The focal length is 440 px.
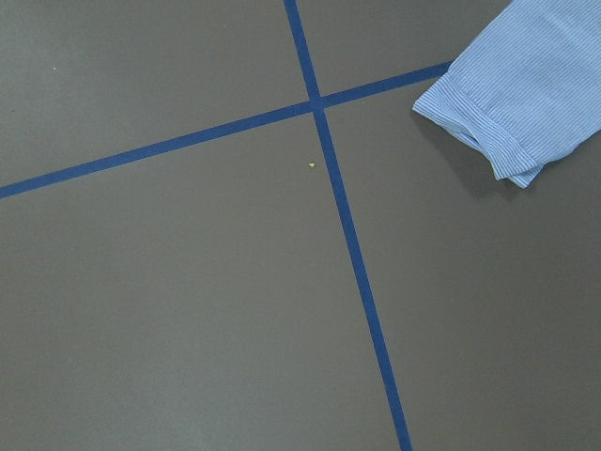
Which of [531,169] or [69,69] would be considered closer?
[531,169]

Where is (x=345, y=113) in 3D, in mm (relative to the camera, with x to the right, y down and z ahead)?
(38, -100, 379)

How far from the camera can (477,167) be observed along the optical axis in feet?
1.231

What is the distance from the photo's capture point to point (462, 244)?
0.378 metres

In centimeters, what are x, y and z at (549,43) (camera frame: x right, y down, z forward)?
(20.9, -15.5, 36.5)

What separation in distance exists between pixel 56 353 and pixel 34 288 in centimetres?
6.3

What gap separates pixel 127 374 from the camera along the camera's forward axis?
39.9 cm

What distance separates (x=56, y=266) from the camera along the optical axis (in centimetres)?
39.8

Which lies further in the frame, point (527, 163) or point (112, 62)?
point (112, 62)

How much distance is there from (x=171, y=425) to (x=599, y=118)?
1.511ft

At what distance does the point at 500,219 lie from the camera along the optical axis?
1.233 ft

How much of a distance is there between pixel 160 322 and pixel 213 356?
0.057 metres

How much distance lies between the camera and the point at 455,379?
1.256 feet

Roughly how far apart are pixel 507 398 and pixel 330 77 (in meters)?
0.320

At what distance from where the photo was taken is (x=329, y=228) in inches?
15.10

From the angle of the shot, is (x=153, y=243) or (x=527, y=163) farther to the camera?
(x=153, y=243)

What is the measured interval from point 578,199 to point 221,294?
0.320 meters

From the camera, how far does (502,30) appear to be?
1.206ft

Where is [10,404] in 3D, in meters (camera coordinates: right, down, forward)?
(-0.272, 0.165, 0.407)

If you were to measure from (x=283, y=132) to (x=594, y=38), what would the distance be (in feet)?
0.899

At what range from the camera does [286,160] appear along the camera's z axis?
38.3cm
